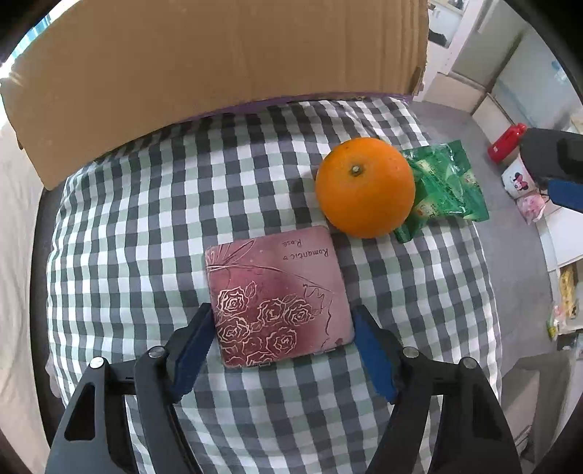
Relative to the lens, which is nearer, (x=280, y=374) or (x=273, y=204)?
(x=280, y=374)

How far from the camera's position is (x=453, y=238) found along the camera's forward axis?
165 millimetres

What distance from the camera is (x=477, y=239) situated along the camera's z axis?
6.59 inches

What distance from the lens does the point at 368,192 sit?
0.400ft

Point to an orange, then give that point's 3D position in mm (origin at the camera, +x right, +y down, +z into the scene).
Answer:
(364, 186), at (46, -36, 122)

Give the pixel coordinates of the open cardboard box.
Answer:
(219, 73)

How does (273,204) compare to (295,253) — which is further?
(273,204)

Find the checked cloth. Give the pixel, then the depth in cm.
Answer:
(146, 237), 15.9 cm

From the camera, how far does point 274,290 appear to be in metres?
0.13

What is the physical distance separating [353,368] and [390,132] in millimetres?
229

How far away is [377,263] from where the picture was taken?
0.16m

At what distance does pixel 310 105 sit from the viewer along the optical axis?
205 millimetres

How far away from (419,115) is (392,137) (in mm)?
82

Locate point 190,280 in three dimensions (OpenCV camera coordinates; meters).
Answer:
(-0.068, 0.023, 0.151)

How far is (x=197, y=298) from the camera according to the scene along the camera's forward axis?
0.15 metres

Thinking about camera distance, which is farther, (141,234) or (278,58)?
(141,234)

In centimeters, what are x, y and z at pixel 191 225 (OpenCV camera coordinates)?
(-7.2, -1.7, 16.3)

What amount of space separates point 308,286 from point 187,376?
83 millimetres

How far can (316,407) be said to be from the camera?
0.412ft

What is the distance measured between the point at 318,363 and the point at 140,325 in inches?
5.24

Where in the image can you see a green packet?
[447, 182]
